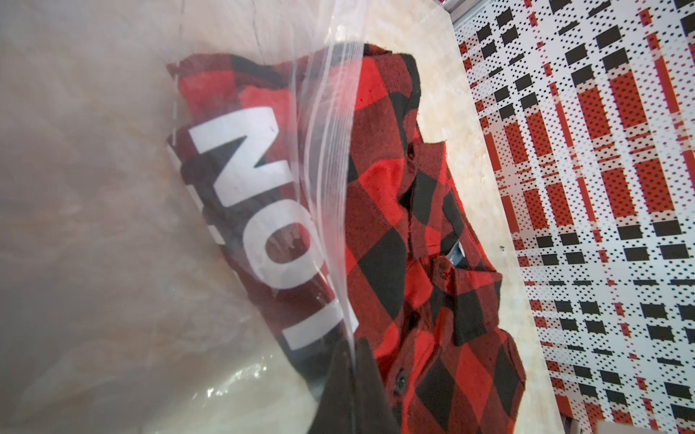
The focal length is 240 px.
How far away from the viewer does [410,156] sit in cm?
19.7

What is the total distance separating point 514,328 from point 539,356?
0.312 ft

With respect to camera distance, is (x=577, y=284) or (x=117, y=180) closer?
(x=117, y=180)

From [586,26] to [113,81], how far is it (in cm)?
54.7

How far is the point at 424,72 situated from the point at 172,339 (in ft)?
1.12

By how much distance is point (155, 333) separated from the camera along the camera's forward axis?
9.9cm

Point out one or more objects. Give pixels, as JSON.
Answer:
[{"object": "zip strip", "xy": [331, 188]}]

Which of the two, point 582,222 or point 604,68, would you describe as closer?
point 604,68

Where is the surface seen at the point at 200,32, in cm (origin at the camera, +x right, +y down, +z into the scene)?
(-8.1, -9.3, 13.1)

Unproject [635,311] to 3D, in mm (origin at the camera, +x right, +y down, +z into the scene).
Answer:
(432, 138, 366)

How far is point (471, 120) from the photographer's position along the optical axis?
1.232 feet

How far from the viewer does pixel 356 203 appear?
0.14 meters

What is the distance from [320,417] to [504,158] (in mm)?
513

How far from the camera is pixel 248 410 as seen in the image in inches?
4.51

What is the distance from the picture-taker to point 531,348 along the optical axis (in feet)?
1.18

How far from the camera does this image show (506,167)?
1.489ft

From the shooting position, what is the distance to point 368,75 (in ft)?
0.50

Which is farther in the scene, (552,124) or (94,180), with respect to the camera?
(552,124)
